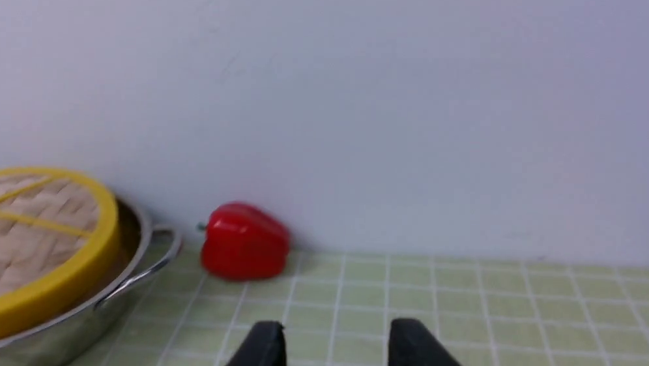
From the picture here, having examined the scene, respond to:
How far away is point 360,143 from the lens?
1.954 feet

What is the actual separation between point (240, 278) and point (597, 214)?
37.1cm

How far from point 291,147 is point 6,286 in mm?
285

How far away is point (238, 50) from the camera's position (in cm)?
56.1

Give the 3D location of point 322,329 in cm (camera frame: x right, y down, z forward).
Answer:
(-0.1, 13.6, 54.3)

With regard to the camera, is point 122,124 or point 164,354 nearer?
point 164,354

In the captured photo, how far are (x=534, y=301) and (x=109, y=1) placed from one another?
0.494 m

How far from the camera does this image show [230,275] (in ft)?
1.955

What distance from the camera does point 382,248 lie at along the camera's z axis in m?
0.652

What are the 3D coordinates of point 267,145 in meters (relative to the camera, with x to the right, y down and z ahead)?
(-0.058, -0.038, 0.606)

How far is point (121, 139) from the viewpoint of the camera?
61.8 cm

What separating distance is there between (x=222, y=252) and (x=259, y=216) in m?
0.055

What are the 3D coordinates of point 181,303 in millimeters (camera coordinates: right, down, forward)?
(-141, 119, 577)

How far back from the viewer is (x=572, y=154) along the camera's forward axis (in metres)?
0.582

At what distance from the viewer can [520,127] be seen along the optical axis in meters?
0.573

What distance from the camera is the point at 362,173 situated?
61.2cm

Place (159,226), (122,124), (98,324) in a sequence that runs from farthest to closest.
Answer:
(122,124) > (159,226) > (98,324)

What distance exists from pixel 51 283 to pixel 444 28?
1.295 ft

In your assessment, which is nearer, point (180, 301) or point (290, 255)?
point (180, 301)

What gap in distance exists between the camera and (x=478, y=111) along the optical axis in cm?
57.0

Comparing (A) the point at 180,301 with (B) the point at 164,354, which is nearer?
(B) the point at 164,354

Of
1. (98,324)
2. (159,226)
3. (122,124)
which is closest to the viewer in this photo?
(98,324)

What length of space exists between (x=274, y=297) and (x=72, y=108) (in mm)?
283
